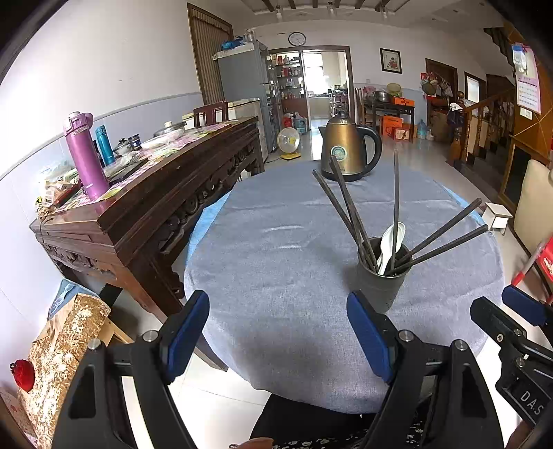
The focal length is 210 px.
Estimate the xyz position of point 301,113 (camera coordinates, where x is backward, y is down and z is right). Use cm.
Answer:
(-405.4, -272.2, 55.7)

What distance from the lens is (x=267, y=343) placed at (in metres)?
0.294

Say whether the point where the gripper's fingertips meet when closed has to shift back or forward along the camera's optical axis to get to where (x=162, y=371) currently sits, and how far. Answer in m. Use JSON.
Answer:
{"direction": "back", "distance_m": 0.070}

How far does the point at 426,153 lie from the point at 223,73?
11.478 ft

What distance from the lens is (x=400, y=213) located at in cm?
50.2

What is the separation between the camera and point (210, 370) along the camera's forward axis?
0.771m

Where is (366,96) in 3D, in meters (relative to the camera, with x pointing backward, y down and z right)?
(-3.398, -2.925, 1.868)

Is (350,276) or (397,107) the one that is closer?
(350,276)

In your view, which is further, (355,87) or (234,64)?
(355,87)

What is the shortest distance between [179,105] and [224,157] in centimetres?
169.8

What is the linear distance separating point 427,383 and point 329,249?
0.326 metres

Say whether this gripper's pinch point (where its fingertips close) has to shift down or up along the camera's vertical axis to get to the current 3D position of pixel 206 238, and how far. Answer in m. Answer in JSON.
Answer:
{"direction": "up", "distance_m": 0.032}

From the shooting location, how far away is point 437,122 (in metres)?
3.206

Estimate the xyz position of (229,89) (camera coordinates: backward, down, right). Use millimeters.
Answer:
(-2499, -2161, -677)

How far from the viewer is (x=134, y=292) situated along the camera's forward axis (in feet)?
1.342

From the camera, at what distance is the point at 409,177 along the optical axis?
2.193 feet

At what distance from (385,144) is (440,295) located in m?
3.684

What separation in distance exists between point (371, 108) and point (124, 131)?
425.2cm

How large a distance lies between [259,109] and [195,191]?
2.316 m

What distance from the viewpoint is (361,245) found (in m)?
0.270

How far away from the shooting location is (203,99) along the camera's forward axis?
213.8 centimetres

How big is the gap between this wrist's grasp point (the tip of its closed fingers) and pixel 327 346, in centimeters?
20.7

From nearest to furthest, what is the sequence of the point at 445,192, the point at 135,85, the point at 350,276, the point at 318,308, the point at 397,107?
the point at 318,308 < the point at 350,276 < the point at 445,192 < the point at 135,85 < the point at 397,107

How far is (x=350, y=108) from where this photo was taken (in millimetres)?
3866

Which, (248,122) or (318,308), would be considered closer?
(318,308)

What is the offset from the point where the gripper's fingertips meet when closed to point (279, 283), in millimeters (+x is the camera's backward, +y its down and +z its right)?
(-253, 49, 6)

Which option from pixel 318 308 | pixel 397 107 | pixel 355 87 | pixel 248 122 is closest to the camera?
pixel 318 308
